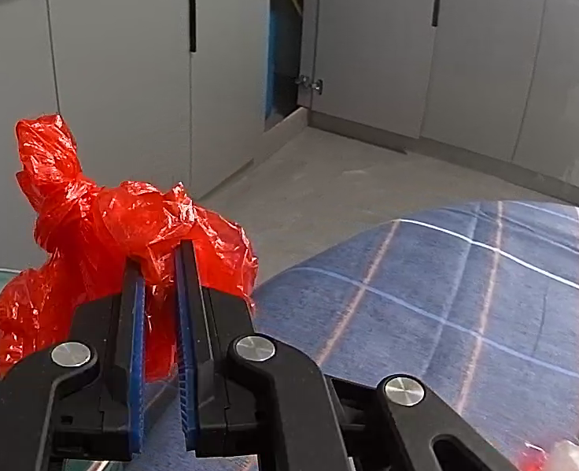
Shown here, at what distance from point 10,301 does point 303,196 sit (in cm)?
144.2

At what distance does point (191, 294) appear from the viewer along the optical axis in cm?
9.8

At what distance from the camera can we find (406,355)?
288 millimetres

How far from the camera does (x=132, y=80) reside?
0.912m

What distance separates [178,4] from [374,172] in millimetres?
987

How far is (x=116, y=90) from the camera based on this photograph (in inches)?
34.65

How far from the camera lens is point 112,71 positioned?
849 mm

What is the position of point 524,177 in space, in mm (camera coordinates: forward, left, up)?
(1696, -907, 166)

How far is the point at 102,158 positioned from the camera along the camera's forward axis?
0.922 m

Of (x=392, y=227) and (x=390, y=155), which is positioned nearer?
(x=392, y=227)

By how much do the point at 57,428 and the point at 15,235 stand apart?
85.1 centimetres

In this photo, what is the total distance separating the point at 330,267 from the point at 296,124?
1.592 metres

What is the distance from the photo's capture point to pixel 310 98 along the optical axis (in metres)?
1.898

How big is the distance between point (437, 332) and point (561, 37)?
1518 mm

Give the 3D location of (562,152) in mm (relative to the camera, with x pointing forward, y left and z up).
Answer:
(1573, -1023, 233)

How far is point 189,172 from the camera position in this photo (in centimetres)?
125.5

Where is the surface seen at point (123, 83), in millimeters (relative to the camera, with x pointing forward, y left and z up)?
(890, 324, 299)

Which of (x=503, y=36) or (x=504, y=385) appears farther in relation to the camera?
(x=503, y=36)

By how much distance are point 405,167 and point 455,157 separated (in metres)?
0.213

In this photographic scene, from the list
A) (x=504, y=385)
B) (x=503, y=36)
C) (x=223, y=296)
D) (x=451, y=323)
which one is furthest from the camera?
(x=503, y=36)

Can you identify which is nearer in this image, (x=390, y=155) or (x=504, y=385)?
(x=504, y=385)

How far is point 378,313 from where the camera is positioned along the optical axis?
0.312 m

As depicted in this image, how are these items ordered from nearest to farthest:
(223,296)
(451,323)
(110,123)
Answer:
(223,296)
(451,323)
(110,123)
